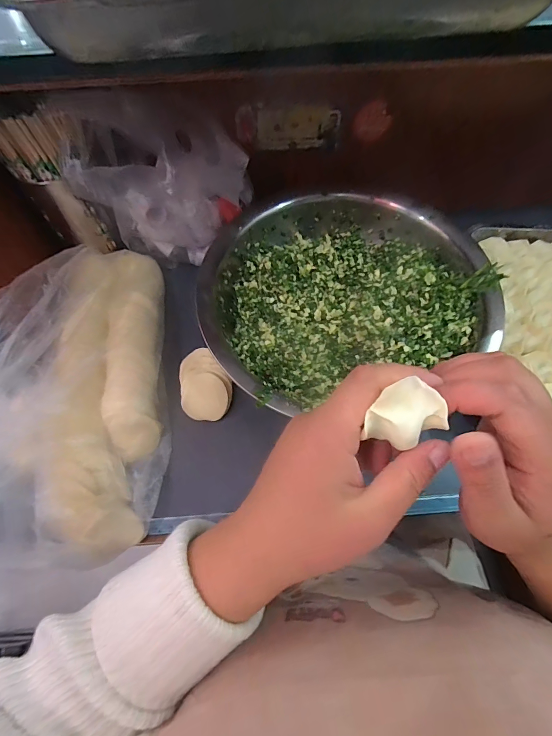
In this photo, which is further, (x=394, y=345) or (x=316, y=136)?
(x=316, y=136)

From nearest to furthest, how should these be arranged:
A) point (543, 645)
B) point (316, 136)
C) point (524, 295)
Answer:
1. point (543, 645)
2. point (524, 295)
3. point (316, 136)

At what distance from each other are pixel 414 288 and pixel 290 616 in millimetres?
368

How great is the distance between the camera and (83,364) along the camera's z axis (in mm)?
428

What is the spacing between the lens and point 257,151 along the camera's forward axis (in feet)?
1.657

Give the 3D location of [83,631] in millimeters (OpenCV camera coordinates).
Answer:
(-105, 143, 190)

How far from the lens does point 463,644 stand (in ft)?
0.596

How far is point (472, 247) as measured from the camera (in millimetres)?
428

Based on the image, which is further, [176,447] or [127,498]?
[176,447]

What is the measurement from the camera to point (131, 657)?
176 millimetres

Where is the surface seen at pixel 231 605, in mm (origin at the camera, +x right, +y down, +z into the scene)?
(-22, 118, 173)

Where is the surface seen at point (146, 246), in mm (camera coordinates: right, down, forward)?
(-199, -186, 534)

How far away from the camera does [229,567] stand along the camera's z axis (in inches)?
6.99

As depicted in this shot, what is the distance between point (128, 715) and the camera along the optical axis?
0.562 feet

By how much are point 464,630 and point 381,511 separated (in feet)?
0.313

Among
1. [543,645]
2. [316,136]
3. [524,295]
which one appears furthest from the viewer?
[316,136]

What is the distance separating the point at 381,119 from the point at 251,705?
59.6 centimetres

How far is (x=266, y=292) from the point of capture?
0.464m

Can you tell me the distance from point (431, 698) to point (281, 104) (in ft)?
1.883

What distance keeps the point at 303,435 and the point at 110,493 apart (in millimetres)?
296

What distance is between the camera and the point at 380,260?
0.452 metres

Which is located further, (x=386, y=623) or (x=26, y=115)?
(x=26, y=115)

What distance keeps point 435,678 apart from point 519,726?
0.108 ft
